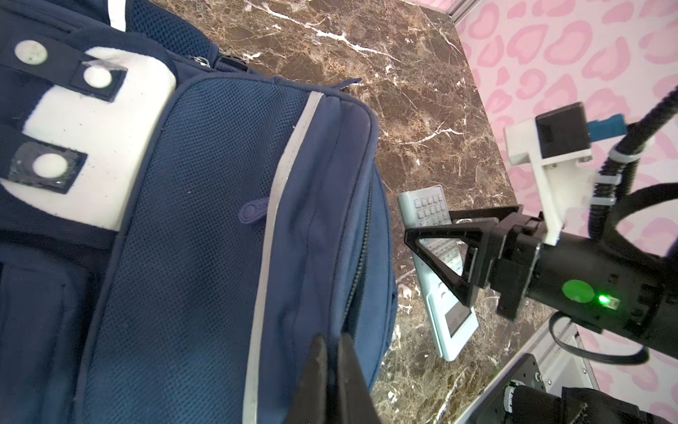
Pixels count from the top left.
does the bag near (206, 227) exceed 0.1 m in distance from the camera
yes
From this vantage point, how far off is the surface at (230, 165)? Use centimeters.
15.6
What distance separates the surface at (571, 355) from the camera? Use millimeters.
513
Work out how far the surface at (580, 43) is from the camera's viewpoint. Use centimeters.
47.7
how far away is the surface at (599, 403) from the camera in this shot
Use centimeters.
29.4
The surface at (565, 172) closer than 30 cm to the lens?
yes
